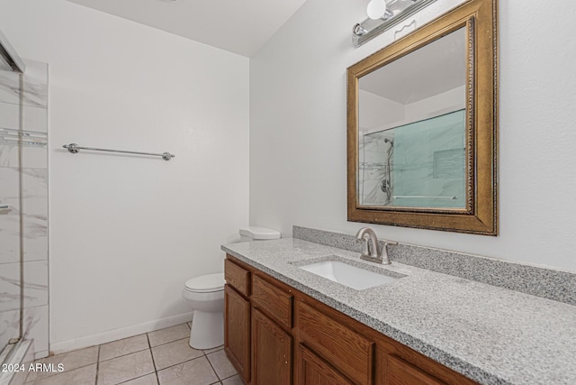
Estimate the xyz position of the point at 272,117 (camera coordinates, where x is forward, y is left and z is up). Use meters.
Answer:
(2.35, 0.14, 0.66)

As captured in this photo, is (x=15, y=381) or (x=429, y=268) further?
(x=15, y=381)

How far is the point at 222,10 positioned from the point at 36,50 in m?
1.32

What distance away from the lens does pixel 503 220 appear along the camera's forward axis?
95 cm

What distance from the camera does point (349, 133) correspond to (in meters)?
1.55

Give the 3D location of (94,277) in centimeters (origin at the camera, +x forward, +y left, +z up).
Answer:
(203, 146, -64)

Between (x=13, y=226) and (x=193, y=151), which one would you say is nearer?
(x=13, y=226)

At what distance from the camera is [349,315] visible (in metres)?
0.81

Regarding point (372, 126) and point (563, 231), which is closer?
point (563, 231)

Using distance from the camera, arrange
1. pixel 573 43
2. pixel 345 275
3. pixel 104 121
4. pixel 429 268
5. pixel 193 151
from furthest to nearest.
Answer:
1. pixel 193 151
2. pixel 104 121
3. pixel 345 275
4. pixel 429 268
5. pixel 573 43

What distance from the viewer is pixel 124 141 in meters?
2.13

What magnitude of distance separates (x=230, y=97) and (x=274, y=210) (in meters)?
1.22

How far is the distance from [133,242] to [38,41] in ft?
5.11

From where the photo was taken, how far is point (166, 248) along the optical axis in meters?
2.31

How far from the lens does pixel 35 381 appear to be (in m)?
1.63

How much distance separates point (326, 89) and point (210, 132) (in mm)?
1256

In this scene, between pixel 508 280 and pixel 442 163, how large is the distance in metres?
0.49

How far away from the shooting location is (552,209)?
2.77 feet

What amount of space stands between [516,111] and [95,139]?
2.50 m

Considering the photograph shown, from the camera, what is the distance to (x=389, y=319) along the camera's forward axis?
708 millimetres

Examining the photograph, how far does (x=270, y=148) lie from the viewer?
2375mm

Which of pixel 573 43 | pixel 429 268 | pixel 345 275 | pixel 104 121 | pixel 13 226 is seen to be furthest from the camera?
pixel 104 121

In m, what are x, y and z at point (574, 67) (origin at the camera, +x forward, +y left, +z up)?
(0.80, -0.86, 0.38)
